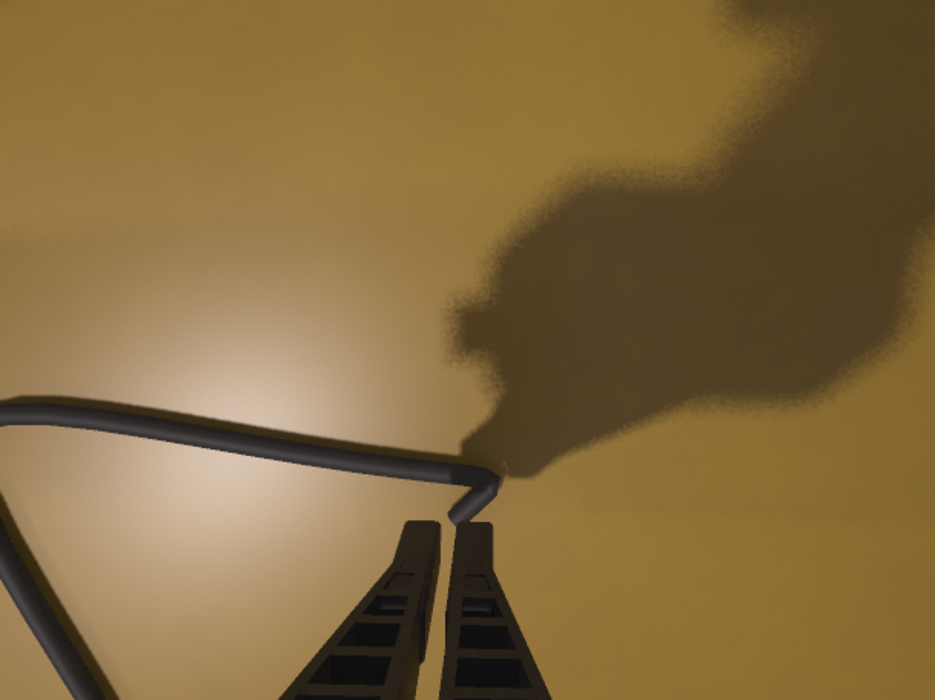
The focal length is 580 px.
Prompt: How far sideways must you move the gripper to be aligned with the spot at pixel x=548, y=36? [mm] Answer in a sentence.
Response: The TCP must translate sideways to align with the spot at pixel x=548, y=36, by 29 mm right.

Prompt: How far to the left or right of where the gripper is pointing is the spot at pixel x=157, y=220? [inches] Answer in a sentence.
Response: The sideways correction needed to align the end effector with the spot at pixel x=157, y=220 is 3.5 in left.

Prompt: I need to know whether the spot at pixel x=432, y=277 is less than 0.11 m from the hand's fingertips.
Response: Yes.

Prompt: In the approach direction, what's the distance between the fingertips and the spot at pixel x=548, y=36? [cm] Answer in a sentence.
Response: Ignoring sideways offset, the spot at pixel x=548, y=36 is ahead of the fingertips along the approach axis by 3.3 cm.

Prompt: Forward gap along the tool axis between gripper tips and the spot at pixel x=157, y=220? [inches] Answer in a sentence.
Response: Depth-wise, along the approach, the spot at pixel x=157, y=220 lies in front of the fingers by 1.1 in.

